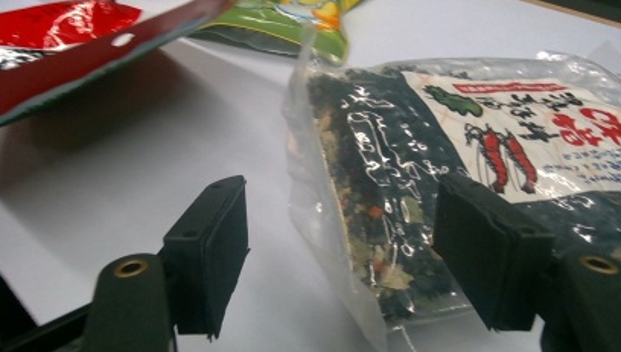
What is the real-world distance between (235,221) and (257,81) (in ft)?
0.56

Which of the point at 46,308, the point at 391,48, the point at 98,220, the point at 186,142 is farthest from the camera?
the point at 391,48

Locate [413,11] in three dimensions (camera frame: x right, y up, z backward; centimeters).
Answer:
(10.6, 17.0, -33.9)

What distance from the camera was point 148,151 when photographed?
18.5 cm

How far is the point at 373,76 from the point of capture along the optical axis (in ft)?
0.65

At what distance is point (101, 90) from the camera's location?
0.22 m

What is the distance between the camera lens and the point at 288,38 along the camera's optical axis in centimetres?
24.6

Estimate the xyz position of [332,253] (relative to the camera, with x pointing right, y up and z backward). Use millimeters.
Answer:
(10, -35, -151)

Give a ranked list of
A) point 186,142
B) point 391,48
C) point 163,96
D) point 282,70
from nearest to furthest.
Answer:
1. point 186,142
2. point 163,96
3. point 282,70
4. point 391,48

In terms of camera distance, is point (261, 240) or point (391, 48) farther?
point (391, 48)

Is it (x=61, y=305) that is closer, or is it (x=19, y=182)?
(x=61, y=305)

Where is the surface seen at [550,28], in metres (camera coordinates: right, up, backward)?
(0.247, 0.153, -0.336)

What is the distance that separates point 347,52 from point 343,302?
20.4 centimetres

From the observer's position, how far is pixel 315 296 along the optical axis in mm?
137

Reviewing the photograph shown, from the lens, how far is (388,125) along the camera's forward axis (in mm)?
166

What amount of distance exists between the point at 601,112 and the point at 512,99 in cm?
5.1

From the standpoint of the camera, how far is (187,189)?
0.554 feet

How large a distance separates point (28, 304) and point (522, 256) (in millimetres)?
166

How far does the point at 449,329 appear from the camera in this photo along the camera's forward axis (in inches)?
5.25

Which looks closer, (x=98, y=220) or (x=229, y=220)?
(x=229, y=220)

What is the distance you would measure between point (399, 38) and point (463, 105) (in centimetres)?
14.4

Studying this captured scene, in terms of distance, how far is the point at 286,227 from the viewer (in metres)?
0.16

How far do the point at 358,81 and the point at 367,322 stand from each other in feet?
0.43
